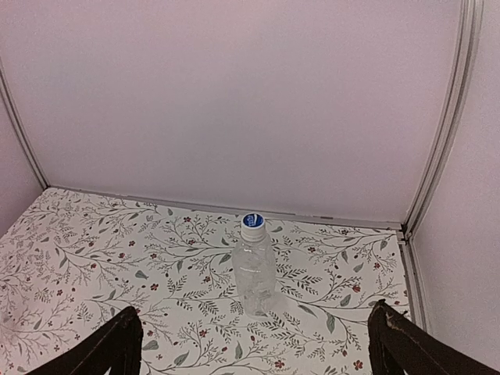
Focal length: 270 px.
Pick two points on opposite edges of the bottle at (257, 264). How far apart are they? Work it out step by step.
True size ≈ 5.9 cm
Edges: (234, 268), (275, 262)
Size in pixels = √((275 - 234)² + (268 - 262)²) = 41 px
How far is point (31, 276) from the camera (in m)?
0.48
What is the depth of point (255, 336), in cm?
39.7
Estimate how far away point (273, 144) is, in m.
0.54
